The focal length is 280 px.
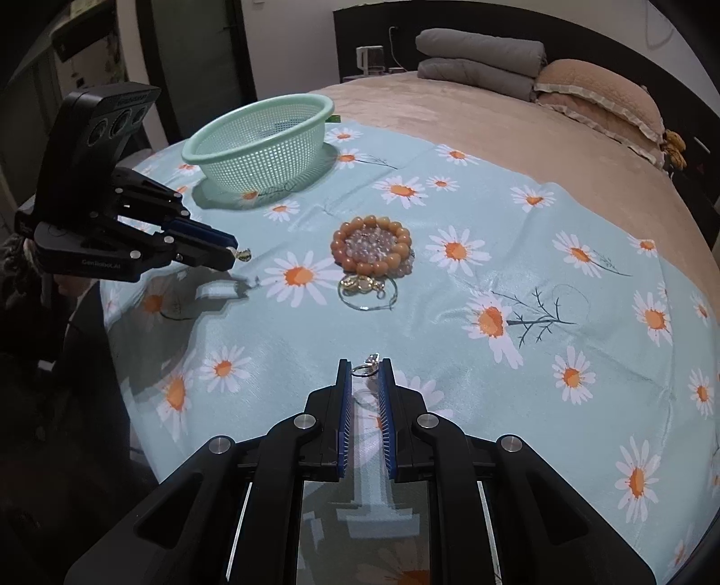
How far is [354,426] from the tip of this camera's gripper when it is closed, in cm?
3.3

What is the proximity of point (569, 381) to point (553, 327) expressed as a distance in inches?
1.67

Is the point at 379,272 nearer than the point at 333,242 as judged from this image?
Yes

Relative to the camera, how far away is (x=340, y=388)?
0.10 m

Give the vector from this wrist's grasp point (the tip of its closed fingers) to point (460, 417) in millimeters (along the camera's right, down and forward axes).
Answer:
(55, 29, 7)

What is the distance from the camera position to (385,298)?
0.641 feet

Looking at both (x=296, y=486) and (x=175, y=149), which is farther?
(x=175, y=149)

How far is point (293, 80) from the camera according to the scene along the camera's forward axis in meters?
1.58

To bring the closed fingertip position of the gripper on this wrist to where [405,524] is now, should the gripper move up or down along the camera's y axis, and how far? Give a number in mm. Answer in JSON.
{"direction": "down", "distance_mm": 75}

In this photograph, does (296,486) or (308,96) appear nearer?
(296,486)

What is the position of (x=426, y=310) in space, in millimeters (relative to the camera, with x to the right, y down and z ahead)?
(47, 7, 186)

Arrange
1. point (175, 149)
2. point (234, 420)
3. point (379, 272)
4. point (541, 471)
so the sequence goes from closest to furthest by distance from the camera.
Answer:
point (541, 471)
point (234, 420)
point (379, 272)
point (175, 149)

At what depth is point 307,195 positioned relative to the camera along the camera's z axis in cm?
28.5

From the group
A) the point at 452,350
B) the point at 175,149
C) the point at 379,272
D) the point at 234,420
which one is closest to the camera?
the point at 234,420

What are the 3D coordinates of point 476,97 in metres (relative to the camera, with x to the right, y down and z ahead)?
(0.398, -0.681, 0.682)

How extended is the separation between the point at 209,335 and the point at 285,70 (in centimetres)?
221.2

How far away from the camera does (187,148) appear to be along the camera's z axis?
0.27 m

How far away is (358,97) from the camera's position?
2.119 ft

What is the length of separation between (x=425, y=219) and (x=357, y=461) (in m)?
0.21

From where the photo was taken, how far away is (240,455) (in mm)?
66

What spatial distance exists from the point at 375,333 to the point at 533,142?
529mm

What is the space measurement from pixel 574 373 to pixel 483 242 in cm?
13.6

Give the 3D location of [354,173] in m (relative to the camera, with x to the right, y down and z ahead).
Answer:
(-0.005, -0.152, 0.309)

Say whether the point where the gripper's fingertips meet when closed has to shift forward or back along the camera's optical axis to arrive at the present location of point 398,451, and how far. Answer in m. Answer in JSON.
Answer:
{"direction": "back", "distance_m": 0.058}

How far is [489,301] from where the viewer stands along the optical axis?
186 mm

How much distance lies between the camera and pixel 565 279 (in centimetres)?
18.5

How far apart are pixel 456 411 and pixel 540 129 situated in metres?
0.72
